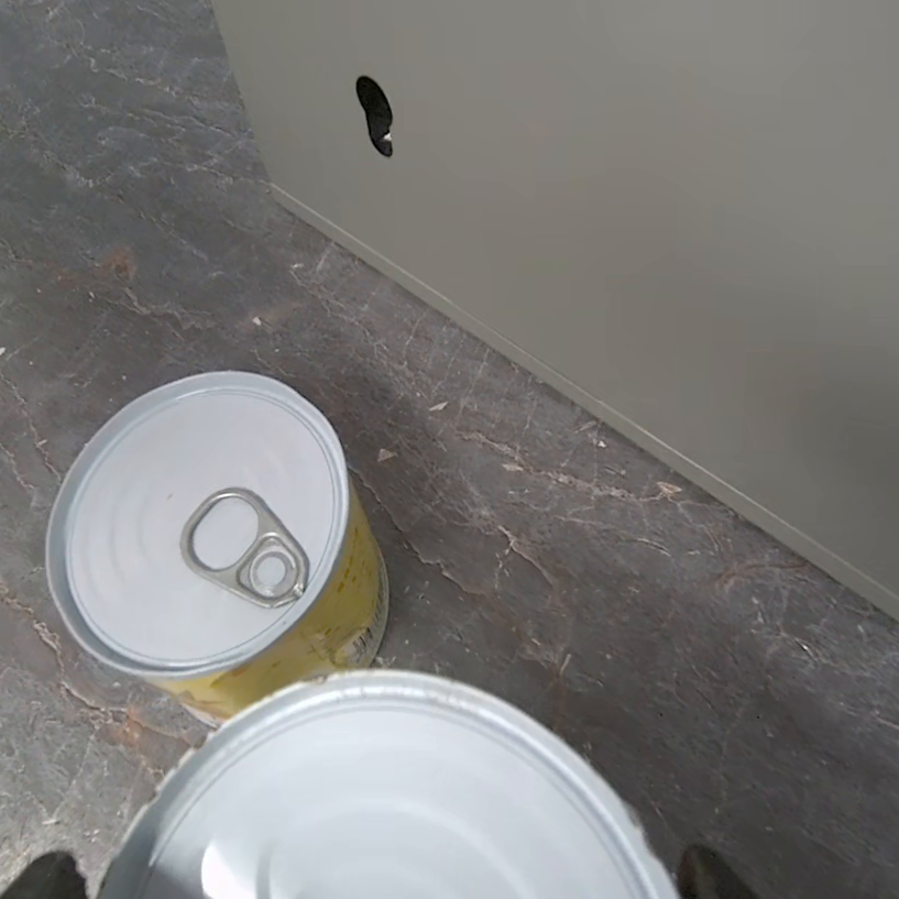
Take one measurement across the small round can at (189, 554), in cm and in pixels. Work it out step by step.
Actual size ≈ 7.4 cm
Opposite edges: (56, 606), (353, 491)
Size in the image = √((353 - 56)² + (606 - 491)²) = 318 px
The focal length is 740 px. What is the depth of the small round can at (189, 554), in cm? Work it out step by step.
Depth = focal length × actual size / size in the image = 740 × 7.4 / 318 = 17.2 cm
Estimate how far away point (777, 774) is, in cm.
18.7
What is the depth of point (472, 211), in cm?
21.3
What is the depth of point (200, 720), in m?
0.22
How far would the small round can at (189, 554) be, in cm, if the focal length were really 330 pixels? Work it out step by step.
Depth = focal length × actual size / size in the image = 330 × 7.4 / 318 = 7.7 cm
